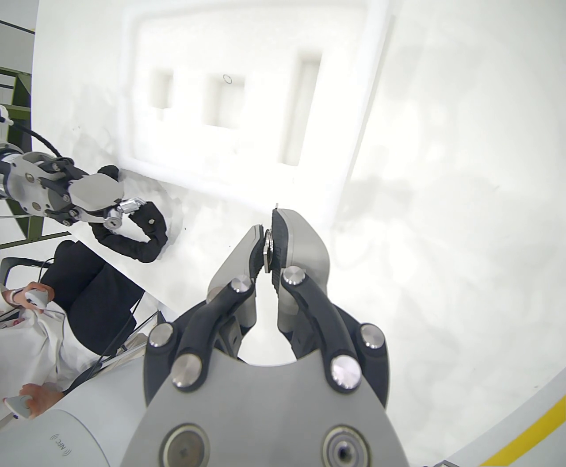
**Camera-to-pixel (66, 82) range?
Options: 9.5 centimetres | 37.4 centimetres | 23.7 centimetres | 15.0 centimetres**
37.4 centimetres

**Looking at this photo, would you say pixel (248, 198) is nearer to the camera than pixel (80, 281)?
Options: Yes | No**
Yes

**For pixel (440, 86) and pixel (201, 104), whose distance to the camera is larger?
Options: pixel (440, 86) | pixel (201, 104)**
pixel (201, 104)

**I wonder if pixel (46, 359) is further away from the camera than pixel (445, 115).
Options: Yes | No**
Yes

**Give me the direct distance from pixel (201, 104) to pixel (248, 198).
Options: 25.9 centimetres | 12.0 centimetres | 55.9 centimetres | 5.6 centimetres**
12.0 centimetres

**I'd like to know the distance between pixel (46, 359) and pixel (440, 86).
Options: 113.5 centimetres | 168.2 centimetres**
113.5 centimetres

